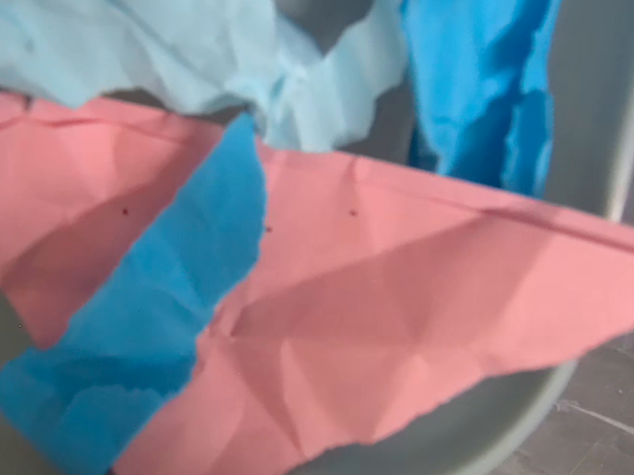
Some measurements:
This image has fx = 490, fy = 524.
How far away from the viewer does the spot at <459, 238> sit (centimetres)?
It's about 7.0 centimeters away.
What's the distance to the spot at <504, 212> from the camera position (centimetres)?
Depth: 7.1 centimeters.
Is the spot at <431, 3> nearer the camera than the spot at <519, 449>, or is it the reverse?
The spot at <431, 3>, it seems.
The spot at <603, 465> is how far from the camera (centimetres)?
About 47.7 centimeters from the camera.
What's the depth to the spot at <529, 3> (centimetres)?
Close to 7.0 centimeters.
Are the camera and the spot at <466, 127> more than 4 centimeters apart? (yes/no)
Yes
